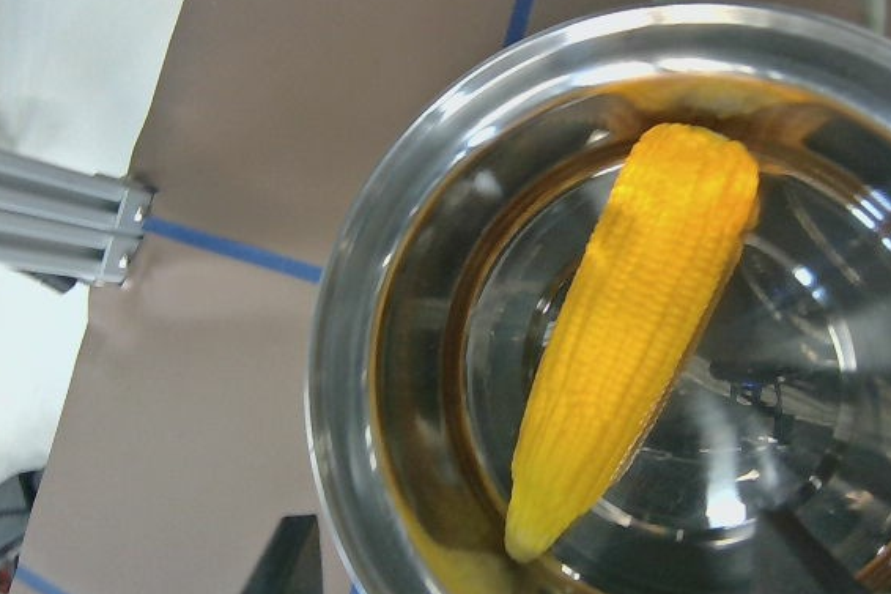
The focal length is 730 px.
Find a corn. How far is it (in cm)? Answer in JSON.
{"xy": [665, 246], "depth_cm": 25.6}
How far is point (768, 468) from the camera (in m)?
0.29
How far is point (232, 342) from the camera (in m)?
0.43
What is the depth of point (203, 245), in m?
0.44
